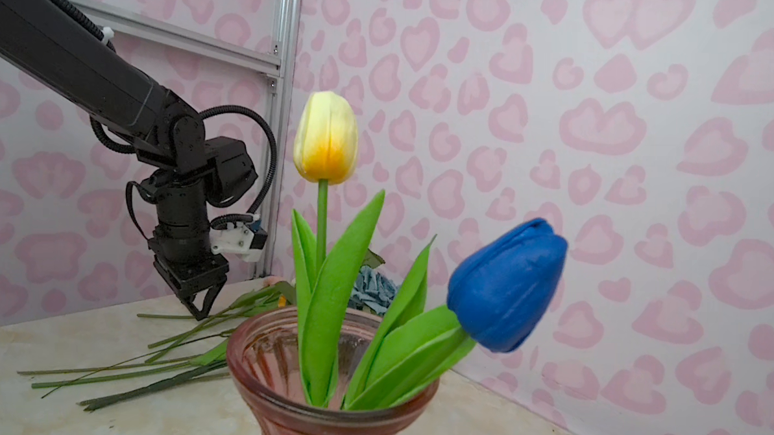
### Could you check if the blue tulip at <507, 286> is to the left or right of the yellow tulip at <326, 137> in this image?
right

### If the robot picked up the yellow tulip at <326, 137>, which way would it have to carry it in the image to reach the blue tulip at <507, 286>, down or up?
down

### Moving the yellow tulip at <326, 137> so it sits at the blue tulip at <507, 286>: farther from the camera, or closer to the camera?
closer

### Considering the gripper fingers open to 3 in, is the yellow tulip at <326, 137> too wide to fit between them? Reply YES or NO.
NO

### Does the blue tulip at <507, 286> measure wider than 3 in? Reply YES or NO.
NO

